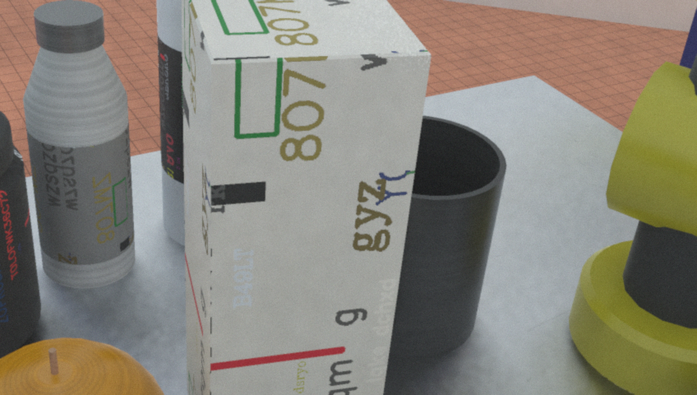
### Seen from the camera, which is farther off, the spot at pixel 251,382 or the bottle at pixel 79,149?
the bottle at pixel 79,149

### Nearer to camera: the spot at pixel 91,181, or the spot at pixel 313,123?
the spot at pixel 313,123

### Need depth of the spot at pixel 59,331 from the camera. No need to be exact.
approximately 0.45 m

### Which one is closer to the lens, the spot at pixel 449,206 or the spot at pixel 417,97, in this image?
the spot at pixel 417,97

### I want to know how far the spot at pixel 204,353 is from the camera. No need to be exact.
approximately 0.34 m

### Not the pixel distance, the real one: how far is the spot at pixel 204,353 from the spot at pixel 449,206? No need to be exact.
approximately 0.13 m

